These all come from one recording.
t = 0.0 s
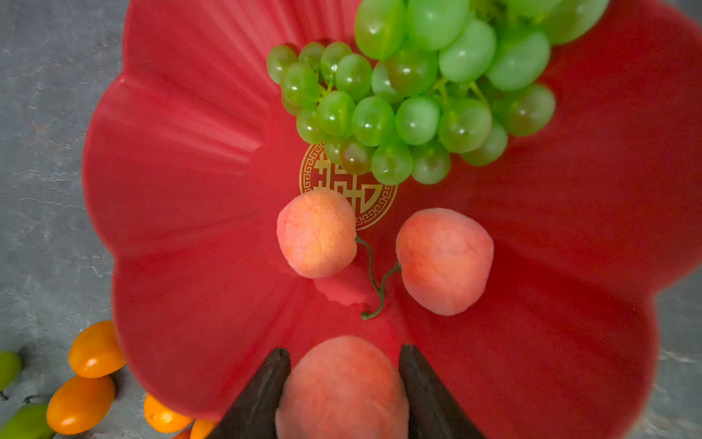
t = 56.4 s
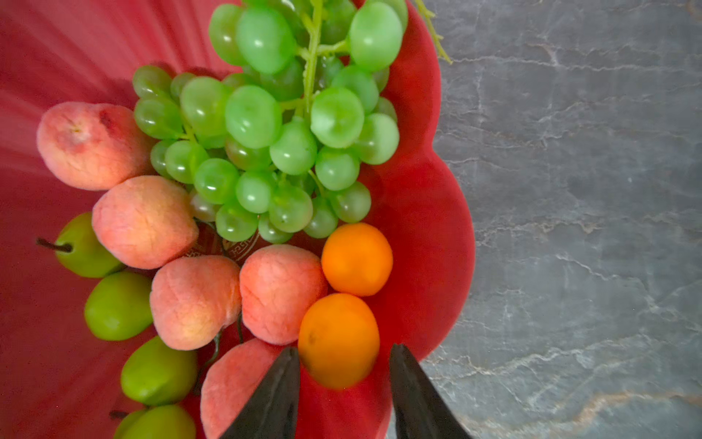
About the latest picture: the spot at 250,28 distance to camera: 3 inches
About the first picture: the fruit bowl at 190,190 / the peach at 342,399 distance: 5 inches
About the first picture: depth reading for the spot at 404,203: 5 inches
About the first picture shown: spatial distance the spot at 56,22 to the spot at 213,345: 11 inches
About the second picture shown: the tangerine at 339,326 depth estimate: 4 inches
